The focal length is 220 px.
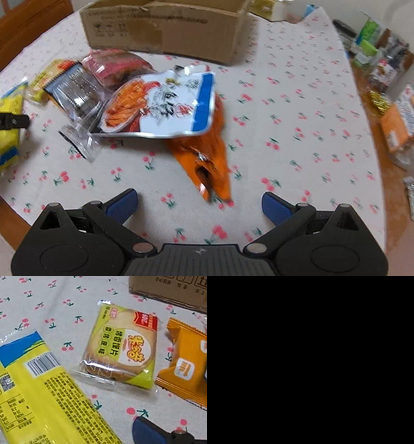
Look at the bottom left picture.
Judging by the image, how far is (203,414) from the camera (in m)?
0.172

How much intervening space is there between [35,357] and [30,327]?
0.145 ft

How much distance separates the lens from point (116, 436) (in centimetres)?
14.6

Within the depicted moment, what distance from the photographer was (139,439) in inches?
5.23

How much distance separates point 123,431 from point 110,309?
0.373ft

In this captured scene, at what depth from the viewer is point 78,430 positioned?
143mm

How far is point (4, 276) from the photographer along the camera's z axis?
0.846 feet

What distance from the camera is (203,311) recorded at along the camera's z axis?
265mm

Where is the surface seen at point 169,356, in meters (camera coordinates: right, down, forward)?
(0.065, -0.004, 0.208)

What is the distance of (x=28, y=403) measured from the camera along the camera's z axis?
0.485 ft

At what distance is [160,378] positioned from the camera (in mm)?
179

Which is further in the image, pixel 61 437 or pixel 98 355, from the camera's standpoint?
pixel 98 355

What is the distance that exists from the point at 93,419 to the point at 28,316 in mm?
129

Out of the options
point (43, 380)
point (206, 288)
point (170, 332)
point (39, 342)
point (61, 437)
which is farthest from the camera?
point (206, 288)

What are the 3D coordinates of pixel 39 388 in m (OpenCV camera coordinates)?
(-0.048, 0.021, 0.157)

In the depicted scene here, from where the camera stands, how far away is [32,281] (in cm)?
25.6

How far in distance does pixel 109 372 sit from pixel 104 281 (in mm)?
157

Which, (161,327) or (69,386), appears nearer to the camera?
(69,386)

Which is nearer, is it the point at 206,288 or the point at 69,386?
the point at 69,386

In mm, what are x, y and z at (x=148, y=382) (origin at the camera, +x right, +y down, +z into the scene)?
(35, 17, 166)

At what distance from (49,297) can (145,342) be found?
12.5cm

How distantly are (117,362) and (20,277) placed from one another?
188 millimetres

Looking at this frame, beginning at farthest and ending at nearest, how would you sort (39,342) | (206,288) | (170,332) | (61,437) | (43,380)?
1. (206,288)
2. (170,332)
3. (39,342)
4. (43,380)
5. (61,437)
